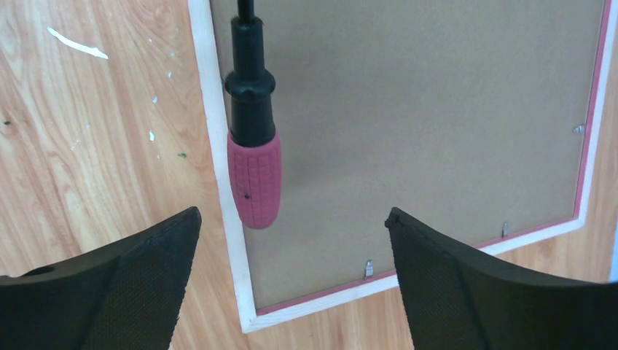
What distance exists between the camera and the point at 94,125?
21.5 cm

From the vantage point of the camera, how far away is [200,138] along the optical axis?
0.239 metres

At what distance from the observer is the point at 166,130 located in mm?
230

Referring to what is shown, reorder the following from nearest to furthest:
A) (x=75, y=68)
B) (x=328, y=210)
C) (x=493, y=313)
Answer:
1. (x=493, y=313)
2. (x=75, y=68)
3. (x=328, y=210)

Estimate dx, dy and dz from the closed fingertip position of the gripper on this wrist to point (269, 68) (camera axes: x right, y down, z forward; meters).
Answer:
(-0.022, -0.099, 0.087)

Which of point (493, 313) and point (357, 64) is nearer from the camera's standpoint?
point (493, 313)

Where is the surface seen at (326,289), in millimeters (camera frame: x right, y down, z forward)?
(19, 110, 297)

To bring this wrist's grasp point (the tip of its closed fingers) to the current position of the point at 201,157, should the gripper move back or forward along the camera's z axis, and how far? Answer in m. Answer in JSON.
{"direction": "forward", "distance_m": 0.093}

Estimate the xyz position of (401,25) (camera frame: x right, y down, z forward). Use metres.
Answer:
(0.081, -0.124, 0.263)

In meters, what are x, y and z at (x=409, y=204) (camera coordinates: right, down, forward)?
(0.101, 0.031, 0.306)

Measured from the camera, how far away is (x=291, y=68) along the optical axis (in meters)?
0.241

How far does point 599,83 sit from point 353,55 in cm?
31.1

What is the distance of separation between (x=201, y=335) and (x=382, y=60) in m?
0.286

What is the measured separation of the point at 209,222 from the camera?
0.255 meters

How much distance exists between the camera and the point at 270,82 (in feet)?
0.330

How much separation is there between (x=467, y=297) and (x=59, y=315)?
0.091 m

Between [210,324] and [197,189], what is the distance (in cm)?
12.4

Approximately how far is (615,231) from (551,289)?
22.88 inches

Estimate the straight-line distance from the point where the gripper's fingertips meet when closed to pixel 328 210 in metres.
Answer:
0.132

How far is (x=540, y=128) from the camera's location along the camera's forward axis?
0.343 m

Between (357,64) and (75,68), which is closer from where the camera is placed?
(75,68)

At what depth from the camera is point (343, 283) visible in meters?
0.302

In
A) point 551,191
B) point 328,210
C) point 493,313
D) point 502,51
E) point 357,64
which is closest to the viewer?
point 493,313

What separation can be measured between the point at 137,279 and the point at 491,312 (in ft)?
0.310

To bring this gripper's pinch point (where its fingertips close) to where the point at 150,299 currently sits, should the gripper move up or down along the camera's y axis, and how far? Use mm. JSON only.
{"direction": "down", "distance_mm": 22}

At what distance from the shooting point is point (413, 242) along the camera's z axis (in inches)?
4.44

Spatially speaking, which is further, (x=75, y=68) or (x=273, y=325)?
(x=273, y=325)
